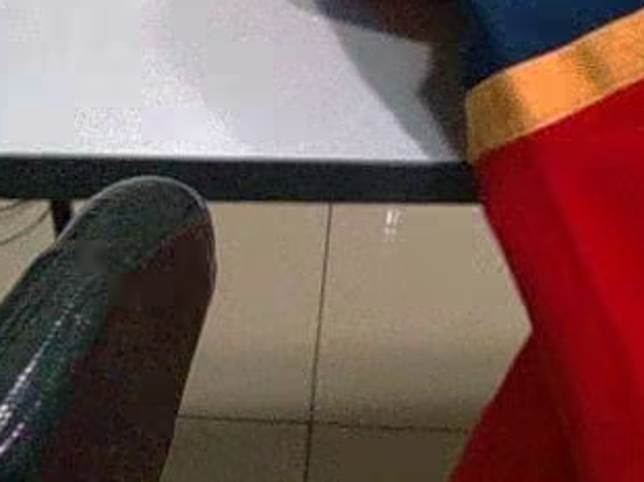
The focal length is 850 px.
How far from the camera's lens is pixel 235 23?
32.5 centimetres

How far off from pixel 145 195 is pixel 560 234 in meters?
0.153

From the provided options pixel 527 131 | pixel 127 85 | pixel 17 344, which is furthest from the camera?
pixel 127 85

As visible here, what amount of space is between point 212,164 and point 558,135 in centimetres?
10.5

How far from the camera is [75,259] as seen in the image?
0.078 m

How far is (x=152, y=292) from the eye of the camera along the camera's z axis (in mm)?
81

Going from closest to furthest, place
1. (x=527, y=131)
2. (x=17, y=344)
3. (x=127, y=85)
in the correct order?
(x=17, y=344)
(x=527, y=131)
(x=127, y=85)

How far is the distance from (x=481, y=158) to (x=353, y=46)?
9.8cm

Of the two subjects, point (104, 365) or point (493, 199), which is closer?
point (104, 365)

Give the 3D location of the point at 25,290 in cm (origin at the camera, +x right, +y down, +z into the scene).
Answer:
(-2.5, 0.4, 7.4)

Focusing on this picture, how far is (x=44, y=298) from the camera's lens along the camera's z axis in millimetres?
72

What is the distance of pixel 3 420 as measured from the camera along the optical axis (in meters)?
0.064

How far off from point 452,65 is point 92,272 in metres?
0.237

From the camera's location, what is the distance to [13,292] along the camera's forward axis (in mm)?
75

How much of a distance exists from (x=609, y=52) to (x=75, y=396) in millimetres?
189

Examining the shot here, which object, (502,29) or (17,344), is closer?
(17,344)

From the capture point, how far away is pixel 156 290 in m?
0.082

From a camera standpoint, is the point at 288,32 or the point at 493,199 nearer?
the point at 493,199

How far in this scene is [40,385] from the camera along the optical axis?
0.216 ft

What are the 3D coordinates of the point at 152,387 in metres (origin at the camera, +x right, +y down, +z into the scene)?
(-0.016, 0.014, 0.083)

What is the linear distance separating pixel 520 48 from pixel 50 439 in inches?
7.39

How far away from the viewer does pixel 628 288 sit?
225 millimetres

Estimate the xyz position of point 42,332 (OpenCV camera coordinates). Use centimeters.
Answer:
(-2.2, 0.7, 6.9)
